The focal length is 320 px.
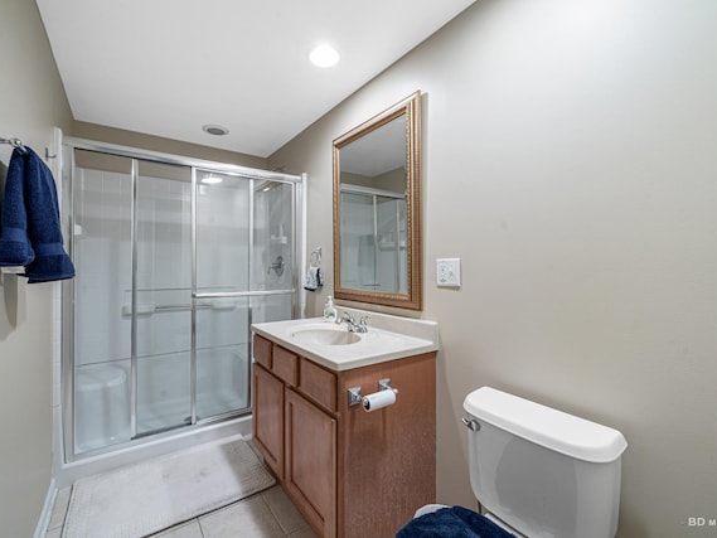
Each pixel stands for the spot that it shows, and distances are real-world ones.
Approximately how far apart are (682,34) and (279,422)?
2034mm

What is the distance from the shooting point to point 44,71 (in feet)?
4.93

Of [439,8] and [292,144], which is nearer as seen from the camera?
[439,8]

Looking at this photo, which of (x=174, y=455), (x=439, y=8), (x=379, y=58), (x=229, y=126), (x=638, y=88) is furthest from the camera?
(x=229, y=126)

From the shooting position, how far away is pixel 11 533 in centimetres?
107

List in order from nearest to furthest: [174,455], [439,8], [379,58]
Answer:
[439,8] → [379,58] → [174,455]

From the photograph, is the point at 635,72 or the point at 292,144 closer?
the point at 635,72

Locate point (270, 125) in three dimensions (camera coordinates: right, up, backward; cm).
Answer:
(-69, 111, -248)

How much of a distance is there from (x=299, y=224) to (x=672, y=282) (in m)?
2.22

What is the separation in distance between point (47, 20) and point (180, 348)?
1957mm

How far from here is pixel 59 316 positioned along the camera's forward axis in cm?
177

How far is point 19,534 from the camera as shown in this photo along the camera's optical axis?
3.76 feet

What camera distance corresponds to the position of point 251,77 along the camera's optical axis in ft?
6.11

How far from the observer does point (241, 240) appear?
8.48ft

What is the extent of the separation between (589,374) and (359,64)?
1770 millimetres

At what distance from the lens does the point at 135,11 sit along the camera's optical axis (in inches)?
54.0

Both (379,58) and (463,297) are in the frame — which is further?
(379,58)

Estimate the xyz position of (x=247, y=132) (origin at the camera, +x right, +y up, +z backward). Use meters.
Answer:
(-0.92, 1.12, -2.62)

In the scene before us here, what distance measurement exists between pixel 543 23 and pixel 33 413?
253 cm

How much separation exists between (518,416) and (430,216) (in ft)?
2.95

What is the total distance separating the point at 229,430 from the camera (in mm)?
2307

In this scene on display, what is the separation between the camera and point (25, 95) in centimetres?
124

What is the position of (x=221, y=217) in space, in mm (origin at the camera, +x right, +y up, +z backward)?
(-1087, 407, -2510)
